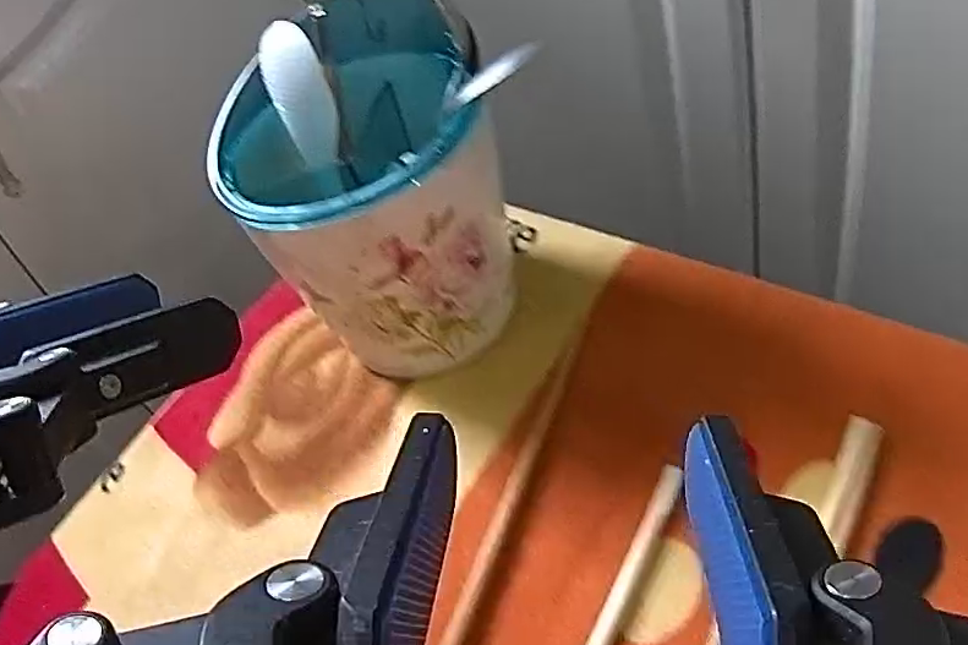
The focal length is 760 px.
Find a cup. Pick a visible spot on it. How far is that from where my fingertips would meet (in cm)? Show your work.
Where the fingertips would meet: pixel (565, 454), depth ~ 12.9 cm
Cup: pixel (392, 242), depth ~ 27.1 cm
Ahead = object depth - fingertip depth = 27.1 - 12.9 = 14.2 cm
Right of the fingertips ~ -6.2 cm
Down from the fingertips ~ -3.8 cm
Straight-line distance = sqrt(ahead**2 + right**2 + down**2) = sqrt(14.2**2 + (-6.2)**2 + (-3.8)**2) = 16.0 cm
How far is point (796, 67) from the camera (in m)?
0.561
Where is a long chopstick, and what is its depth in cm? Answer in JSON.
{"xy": [466, 601], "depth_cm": 25.9}
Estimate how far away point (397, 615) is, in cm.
7.9
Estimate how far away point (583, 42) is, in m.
0.668
